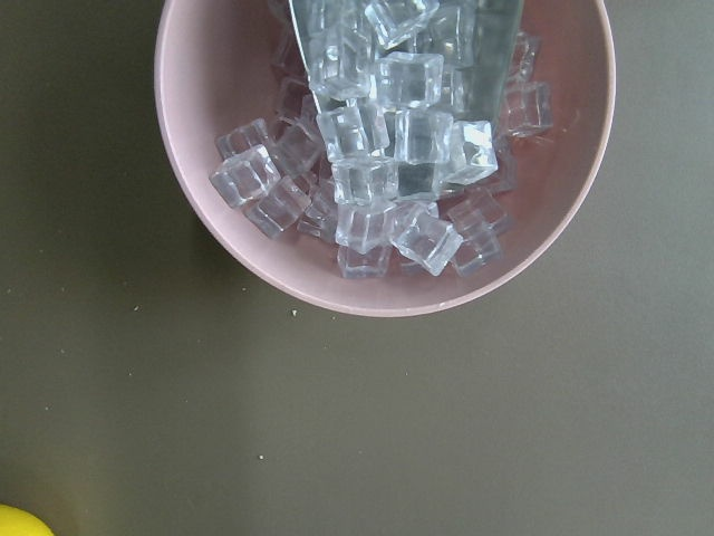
Query: Distance of the pink ice bowl at (268, 255) from the lens (inches)?
Result: Somewhere near 9.9 inches.
Query: Distance of pixel (57, 239) from the lens (inches)?
Result: Somewhere near 12.4 inches.
Query: Distance of pixel (453, 465) from the lens (inches)?
Result: Somewhere near 13.8 inches.
Query: Distance of pixel (382, 323) from the lens (inches)?
Result: Somewhere near 13.2 inches.
Query: Distance of pixel (515, 25) from the lens (inches)?
Result: Somewhere near 8.6 inches.
Query: Distance of pixel (614, 324) from the lens (inches)?
Result: Somewhere near 13.6 inches.
Query: So how far is the pink ice bowl at (268, 255) from pixel (57, 239) (inches)?
Result: Looks like 6.1 inches.
Query: From where this photo was taken, how far away is pixel (32, 146) (inches)?
Result: About 12.1 inches from the camera.
